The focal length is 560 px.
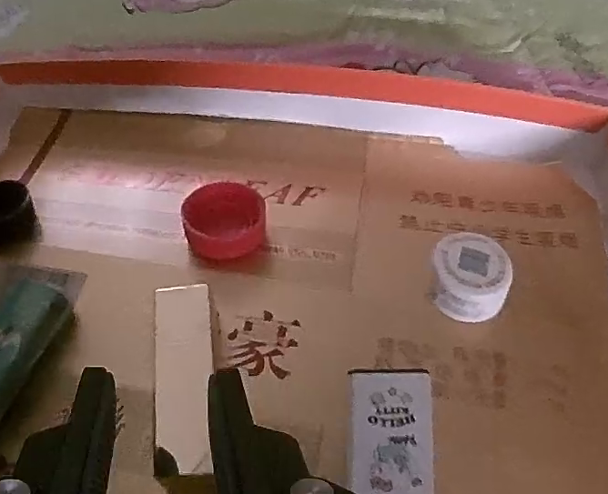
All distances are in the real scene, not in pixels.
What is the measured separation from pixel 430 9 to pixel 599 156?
15.8 centimetres

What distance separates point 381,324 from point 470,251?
0.038 meters

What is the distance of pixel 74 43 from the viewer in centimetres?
31.0

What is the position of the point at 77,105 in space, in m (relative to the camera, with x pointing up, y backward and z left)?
(0.070, -0.253, 0.108)

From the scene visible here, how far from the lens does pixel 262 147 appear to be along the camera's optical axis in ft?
0.779

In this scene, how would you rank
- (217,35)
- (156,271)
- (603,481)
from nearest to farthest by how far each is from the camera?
(603,481), (156,271), (217,35)

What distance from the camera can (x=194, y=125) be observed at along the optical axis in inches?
9.74

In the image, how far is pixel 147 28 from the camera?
0.316 meters

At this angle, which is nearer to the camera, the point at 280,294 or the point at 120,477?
the point at 120,477

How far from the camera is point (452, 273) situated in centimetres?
18.0

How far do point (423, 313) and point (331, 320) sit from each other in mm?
31

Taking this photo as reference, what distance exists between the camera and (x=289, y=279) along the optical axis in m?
0.193

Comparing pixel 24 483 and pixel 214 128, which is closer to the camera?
pixel 24 483

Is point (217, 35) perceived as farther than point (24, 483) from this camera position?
Yes

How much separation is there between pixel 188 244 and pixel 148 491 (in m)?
0.088

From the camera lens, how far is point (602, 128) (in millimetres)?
214

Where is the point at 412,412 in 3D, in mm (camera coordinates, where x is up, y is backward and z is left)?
(-46, -152, -32)

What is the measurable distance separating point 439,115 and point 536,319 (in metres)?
0.094

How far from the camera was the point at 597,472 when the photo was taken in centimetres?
15.1

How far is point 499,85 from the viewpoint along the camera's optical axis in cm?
27.5

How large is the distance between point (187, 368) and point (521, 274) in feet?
0.400

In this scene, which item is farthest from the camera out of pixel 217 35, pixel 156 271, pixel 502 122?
pixel 217 35

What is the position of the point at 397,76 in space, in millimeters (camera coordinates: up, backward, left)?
(68, -220, -40)
